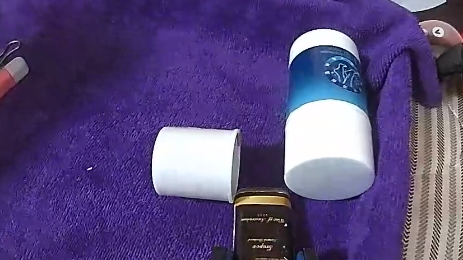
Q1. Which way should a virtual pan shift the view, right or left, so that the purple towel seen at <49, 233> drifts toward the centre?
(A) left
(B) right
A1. A

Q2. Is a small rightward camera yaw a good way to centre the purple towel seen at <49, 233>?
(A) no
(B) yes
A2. A

